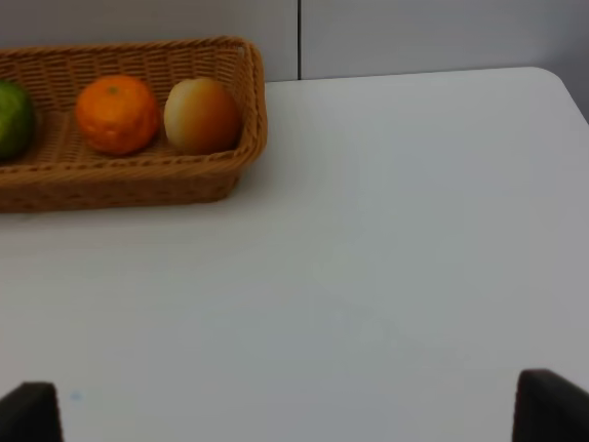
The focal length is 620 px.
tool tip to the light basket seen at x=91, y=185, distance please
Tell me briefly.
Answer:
roughly 41.7cm
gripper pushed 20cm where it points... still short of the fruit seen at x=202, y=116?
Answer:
yes
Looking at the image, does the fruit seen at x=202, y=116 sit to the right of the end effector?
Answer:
no
